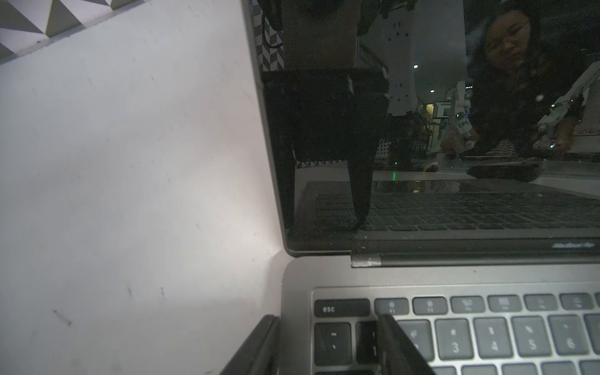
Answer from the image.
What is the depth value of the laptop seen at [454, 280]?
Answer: 4.3 inches
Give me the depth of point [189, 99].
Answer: 5.6 inches
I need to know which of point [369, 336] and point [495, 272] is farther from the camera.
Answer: point [495, 272]
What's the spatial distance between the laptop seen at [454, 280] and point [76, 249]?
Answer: 7.9 inches
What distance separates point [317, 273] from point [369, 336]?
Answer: 1.4 inches
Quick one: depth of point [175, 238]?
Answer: 4.6 inches
